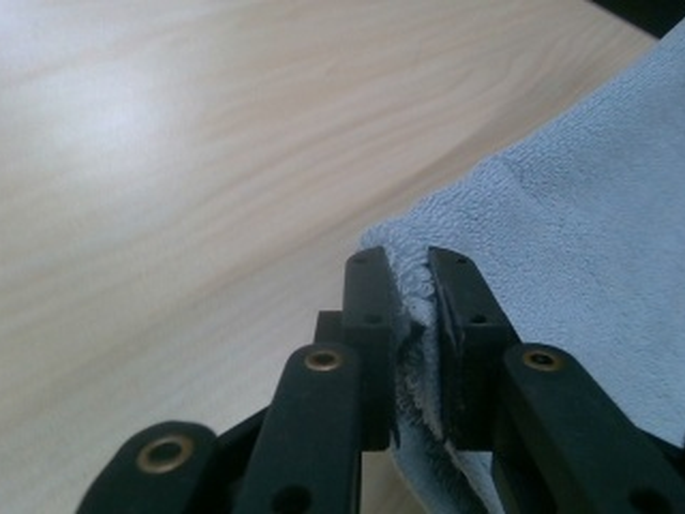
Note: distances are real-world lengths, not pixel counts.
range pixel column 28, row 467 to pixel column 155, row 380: 4.2 cm
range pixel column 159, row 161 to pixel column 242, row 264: 7.3 cm
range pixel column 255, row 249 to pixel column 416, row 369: 12.3 cm
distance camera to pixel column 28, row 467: 14.3 cm
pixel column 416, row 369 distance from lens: 10.1 cm
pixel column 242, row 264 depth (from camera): 20.2 cm
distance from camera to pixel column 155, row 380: 16.6 cm
